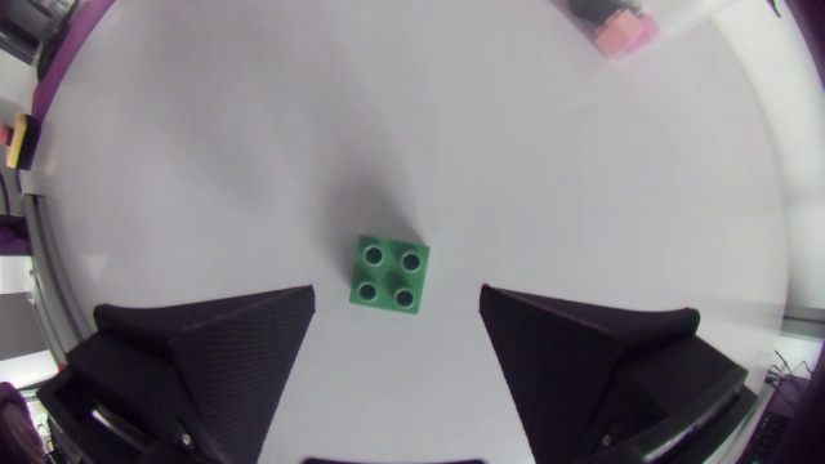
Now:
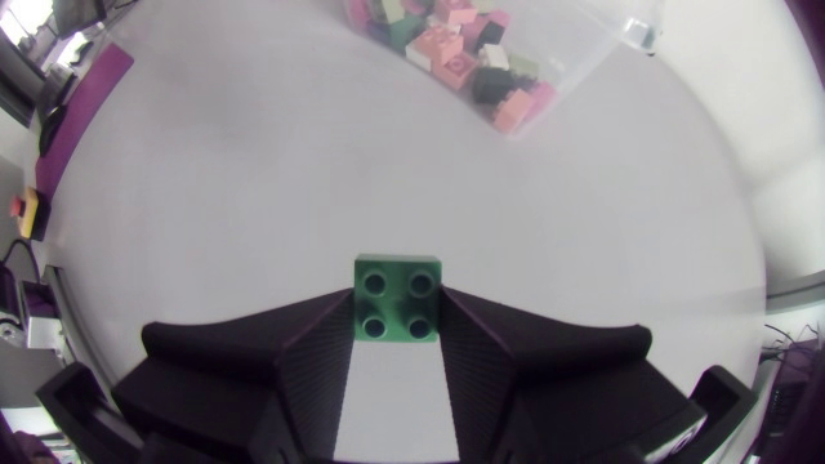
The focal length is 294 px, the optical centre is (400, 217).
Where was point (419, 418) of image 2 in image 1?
[480, 409]
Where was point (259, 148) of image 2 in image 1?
[292, 23]
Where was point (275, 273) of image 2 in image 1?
[295, 186]
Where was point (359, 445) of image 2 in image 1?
[392, 441]
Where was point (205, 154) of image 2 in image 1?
[217, 34]
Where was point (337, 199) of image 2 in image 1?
[400, 87]
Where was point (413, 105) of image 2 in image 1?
out of view
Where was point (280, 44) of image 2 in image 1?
out of view
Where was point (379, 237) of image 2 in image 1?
[460, 146]
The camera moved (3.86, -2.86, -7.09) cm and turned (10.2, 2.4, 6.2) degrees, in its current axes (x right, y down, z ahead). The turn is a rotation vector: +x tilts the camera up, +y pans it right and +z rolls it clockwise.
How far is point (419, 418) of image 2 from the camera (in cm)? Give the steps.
In image 1: (480, 409)
Lens distortion: too large to triangulate
Depth ≈ 18.9 cm
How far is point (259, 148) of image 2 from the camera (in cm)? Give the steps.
In image 1: (292, 23)
Lens distortion: too large to triangulate
Depth ≈ 24.3 cm
